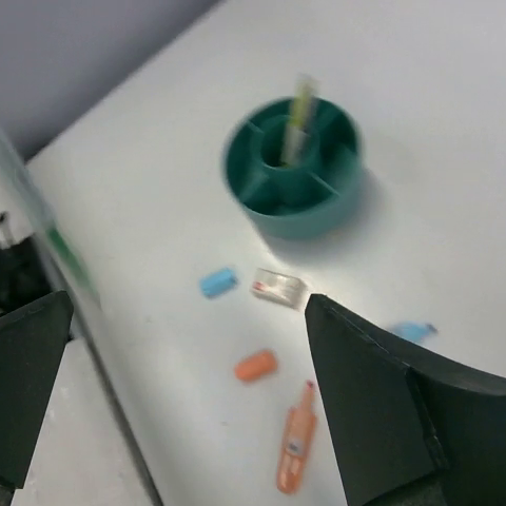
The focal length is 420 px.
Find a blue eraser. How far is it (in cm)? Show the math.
Position in the image: (219, 281)
Opposite edges: (203, 290), (234, 275)
Size in pixels = √((234 - 203)² + (290 - 275)²) = 34 px
Physical size ≈ 4.3 cm
Depth = focal length × physical size / size in pixels = 420 × 4.3 / 34 = 53.1 cm
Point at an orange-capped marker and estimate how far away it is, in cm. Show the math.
Position in the image: (302, 421)
Opposite edges: (284, 433), (311, 440)
Size in pixels = √((311 - 284)² + (440 - 433)²) = 28 px
Physical size ≈ 2.9 cm
Depth = focal length × physical size / size in pixels = 420 × 2.9 / 28 = 43.5 cm
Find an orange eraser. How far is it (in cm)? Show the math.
Position in the image: (261, 363)
Opposite edges: (236, 374), (275, 357)
Size in pixels = √((275 - 236)² + (374 - 357)²) = 43 px
Physical size ≈ 4.8 cm
Depth = focal length × physical size / size in pixels = 420 × 4.8 / 43 = 46.9 cm
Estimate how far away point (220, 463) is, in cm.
45.7
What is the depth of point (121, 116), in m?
0.688
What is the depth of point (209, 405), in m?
0.483
